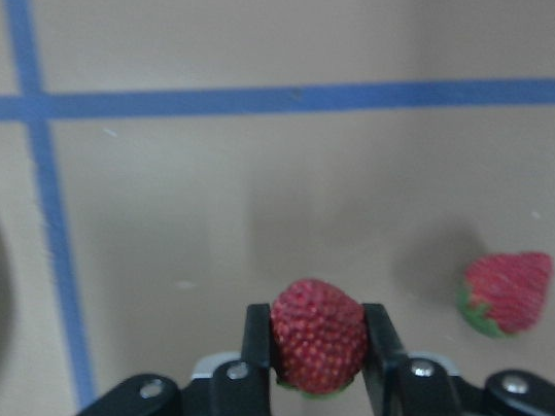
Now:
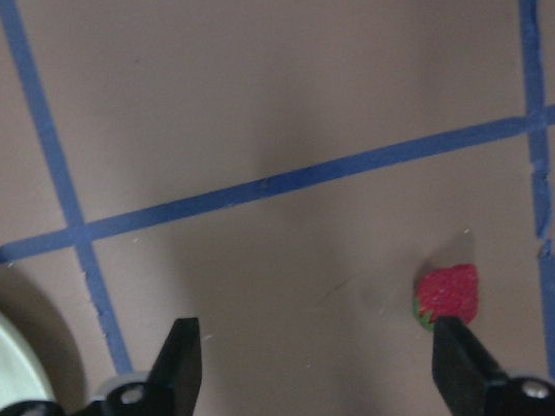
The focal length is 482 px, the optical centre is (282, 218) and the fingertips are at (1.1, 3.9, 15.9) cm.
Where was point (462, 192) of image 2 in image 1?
[542, 161]
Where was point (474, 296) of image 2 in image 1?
[542, 294]
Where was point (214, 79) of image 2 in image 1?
out of view
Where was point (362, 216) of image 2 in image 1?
[413, 166]
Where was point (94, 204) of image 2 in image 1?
[62, 71]
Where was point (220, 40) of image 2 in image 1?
out of view
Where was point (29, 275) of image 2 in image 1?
out of view
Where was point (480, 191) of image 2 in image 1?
out of view
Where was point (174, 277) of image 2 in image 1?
[155, 194]
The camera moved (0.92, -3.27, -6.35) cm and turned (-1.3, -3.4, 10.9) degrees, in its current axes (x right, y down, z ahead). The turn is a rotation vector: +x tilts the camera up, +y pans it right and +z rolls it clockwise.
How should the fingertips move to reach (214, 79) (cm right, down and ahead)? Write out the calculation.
Match in image 1: out of view, so can't triangulate
Estimated depth ≈ 23.3 cm
Right of the camera = (x − centre x) × depth ÷ focal length = (214 − 282) × 23.3 ÷ 482 = -3.3 cm
Down from the camera = (y − centre y) × depth ÷ focal length = (79 − 218) × 23.3 ÷ 482 = -6.7 cm
From the fingertips = (right, down, depth) − fingertips = (-3.3, -6.7, 23.3) − (1.1, 3.9, 15.9) = (-4.4, -10.6, 7.4) cm
Would the fingertips close on that exact spot? no
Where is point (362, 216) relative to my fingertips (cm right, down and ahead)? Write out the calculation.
Match in image 1: (413, 166)
Lens distortion: small
With the camera's turn undone = (413, 166) rotated by (1.3, 3.4, -10.9) degrees = (431, 127)
Parallax in y = 127 − 216 = -89 px
Pixels from centre = 127 − 218 = -91 px
Depth = (focal length × move down − pixels from centre × move ahead) ÷ parallax = (482 × (-3.27) − (-91) × (-6.35)) ÷ (-89) = (-1576.14 − 577.85) ÷ (-89) = -2153.99 ÷ (-89) = 24.2 cm
Right of the camera = (x − centre x) × depth ÷ focal length = (362 − 282) × 24.2 ÷ 482 = 4.0 cm
Down from the camera = (y − centre y) × depth ÷ focal length = (216 − 218) × 24.2 ÷ 482 = -0.1 cm
From the fingertips = (right, down, depth) − fingertips = (4.0, -0.1, 24.2) − (1.1, 3.9, 15.9) = (2.9, -4.0, 8.3) cm
Would the fingertips close on that exact spot? no
